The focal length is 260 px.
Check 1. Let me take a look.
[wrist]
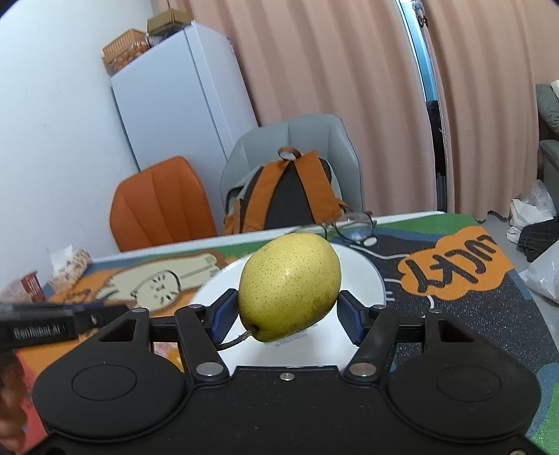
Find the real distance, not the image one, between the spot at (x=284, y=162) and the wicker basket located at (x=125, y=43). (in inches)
41
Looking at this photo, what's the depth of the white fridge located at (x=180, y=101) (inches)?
37
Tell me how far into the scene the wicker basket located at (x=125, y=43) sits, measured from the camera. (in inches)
32
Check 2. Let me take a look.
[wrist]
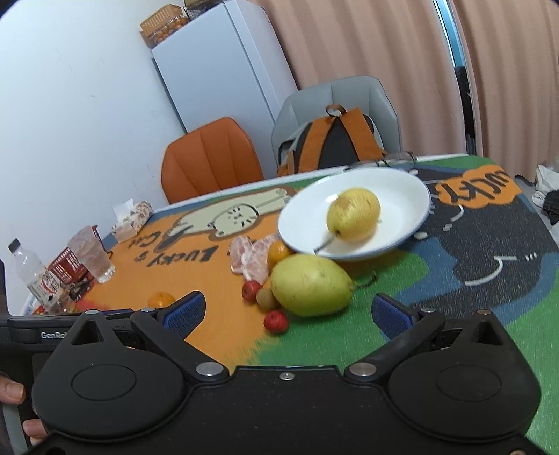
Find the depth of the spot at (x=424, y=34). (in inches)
39
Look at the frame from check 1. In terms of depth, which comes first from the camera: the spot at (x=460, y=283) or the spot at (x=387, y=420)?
spot at (x=387, y=420)
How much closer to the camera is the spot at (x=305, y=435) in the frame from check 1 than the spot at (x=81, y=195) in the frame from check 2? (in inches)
28
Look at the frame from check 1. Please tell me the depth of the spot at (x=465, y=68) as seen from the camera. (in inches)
38
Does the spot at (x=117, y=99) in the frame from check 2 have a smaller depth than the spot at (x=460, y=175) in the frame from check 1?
Yep
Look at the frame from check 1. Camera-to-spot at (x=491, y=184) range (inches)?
49
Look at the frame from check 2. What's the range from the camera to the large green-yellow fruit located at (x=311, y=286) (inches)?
9
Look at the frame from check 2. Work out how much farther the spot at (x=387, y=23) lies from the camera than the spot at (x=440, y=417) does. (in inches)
38
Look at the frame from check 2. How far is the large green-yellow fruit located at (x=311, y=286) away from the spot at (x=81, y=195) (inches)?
38
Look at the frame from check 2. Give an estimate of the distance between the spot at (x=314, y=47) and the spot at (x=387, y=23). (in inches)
18
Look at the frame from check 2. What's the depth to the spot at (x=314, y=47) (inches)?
48
